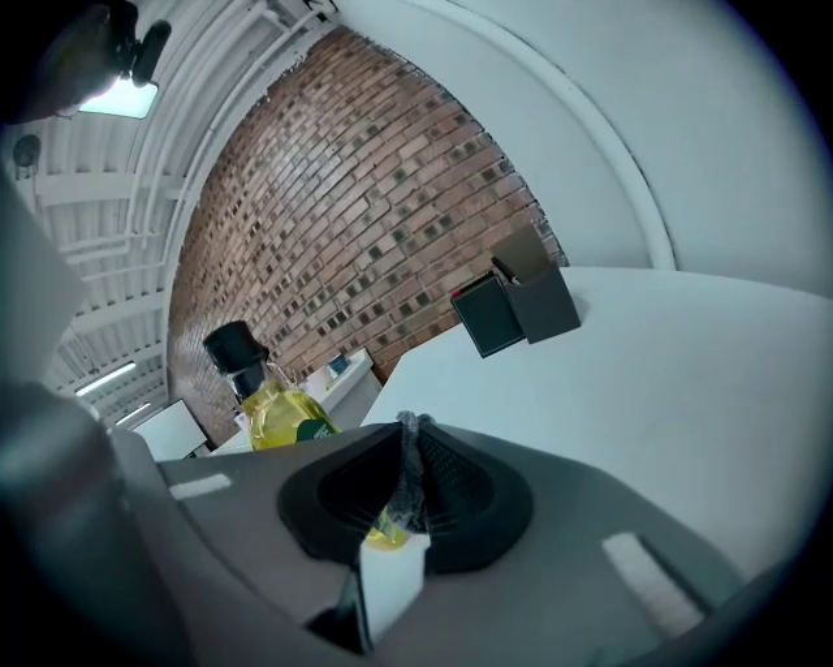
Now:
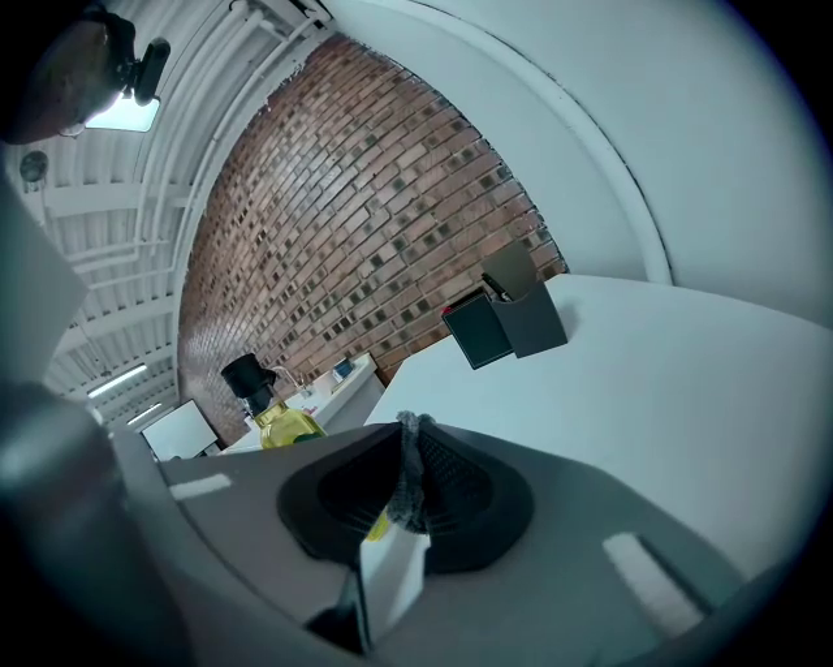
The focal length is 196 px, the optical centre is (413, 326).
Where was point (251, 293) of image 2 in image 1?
[243, 287]
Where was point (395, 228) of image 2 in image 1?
[395, 219]
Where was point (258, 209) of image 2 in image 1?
[253, 199]
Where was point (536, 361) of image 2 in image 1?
[546, 349]
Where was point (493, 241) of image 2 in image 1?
[495, 234]
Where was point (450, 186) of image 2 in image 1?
[452, 178]
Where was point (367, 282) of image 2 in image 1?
[365, 274]
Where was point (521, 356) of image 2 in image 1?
[533, 341]
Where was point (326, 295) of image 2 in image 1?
[321, 288]
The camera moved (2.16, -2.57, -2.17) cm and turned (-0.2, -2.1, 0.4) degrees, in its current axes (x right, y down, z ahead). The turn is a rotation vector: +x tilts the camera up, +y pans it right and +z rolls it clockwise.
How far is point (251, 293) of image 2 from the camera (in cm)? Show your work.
In image 1: (243, 287)
Lens distortion: too large to triangulate
Estimated depth ≈ 96.8 cm
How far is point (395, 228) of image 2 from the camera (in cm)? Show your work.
In image 1: (395, 219)
Lens distortion: small
Corrected for the turn = (395, 219) rotated by (0.2, 2.1, -0.4) degrees = (401, 219)
Disparity in y = 219 - 228 = -9 px, too small to triangulate
Estimated depth ≈ 66.1 cm
